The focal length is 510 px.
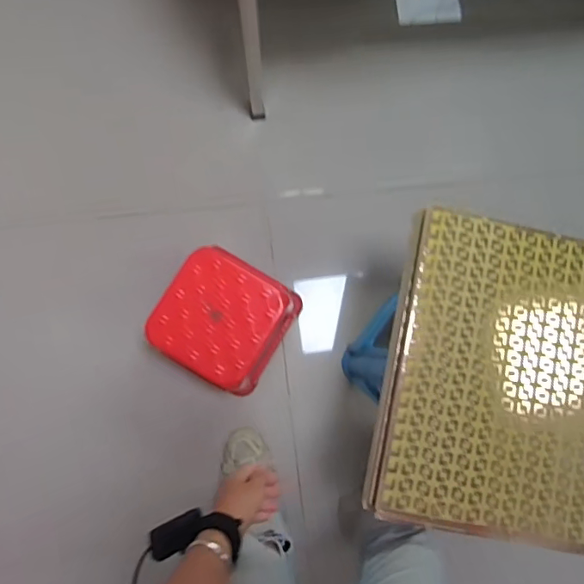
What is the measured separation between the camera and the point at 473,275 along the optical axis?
82.5 cm

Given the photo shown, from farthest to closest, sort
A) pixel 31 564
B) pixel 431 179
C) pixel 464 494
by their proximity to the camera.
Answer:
1. pixel 431 179
2. pixel 31 564
3. pixel 464 494

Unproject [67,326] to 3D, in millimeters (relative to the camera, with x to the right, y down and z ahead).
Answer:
(-699, 105, 1661)

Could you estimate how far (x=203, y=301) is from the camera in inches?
41.55

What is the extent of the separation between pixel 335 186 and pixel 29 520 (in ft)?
4.443

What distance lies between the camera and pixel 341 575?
1.193 metres

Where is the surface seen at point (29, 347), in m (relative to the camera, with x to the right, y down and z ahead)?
(-0.780, 0.165, 1.597)

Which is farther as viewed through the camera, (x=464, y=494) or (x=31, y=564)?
(x=31, y=564)

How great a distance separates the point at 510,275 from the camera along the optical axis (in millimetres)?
826

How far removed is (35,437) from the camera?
5.109ft

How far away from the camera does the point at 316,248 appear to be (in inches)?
70.40

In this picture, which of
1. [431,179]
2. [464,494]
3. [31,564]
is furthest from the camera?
[431,179]

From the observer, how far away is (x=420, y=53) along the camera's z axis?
1587mm

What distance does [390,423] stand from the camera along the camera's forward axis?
0.811 metres

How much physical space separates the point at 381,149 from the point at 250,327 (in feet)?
3.018

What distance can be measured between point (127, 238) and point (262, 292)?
0.861 metres

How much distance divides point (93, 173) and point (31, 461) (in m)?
0.912

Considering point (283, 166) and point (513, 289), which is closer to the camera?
point (513, 289)

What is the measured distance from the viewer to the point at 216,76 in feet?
4.802

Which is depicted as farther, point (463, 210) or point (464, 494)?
point (463, 210)

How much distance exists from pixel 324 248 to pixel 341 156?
12.76 inches

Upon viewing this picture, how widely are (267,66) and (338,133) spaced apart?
0.314m

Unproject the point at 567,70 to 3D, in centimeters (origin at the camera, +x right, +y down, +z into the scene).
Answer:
(76.1, -61.4, 132.1)
